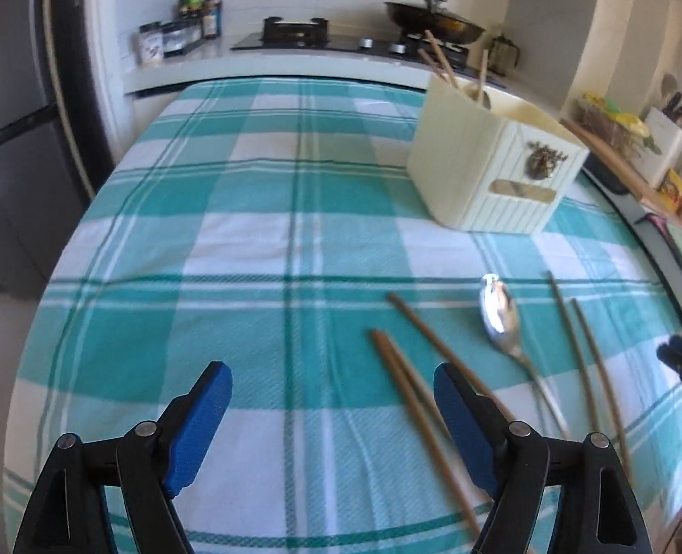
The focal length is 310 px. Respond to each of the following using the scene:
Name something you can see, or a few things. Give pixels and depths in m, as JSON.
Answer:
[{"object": "metal spoon", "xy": [499, 314], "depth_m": 0.207}, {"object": "cream ribbed utensil holder", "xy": [491, 154], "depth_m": 0.218}]

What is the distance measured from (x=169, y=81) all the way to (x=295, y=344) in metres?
0.660

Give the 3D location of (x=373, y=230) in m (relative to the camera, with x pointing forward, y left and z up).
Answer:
(0.269, -0.029, 0.041)

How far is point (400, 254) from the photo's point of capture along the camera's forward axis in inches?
10.06

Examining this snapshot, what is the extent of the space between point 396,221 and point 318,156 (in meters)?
0.133

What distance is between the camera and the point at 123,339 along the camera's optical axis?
0.170 metres

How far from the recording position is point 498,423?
2.82 inches

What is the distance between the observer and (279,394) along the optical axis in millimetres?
168

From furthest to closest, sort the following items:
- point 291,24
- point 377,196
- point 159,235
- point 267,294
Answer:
point 291,24 → point 377,196 → point 159,235 → point 267,294

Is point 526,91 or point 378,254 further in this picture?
point 526,91

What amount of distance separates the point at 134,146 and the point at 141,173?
0.322 feet

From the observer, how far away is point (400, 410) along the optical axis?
0.564 feet

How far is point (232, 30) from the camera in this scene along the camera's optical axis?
804 millimetres

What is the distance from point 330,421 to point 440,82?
29.8 cm

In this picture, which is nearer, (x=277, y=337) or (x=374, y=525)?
(x=374, y=525)

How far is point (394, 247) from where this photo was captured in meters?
0.259

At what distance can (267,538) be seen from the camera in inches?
4.45

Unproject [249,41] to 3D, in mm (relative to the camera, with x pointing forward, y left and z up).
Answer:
(624, 241, 643)
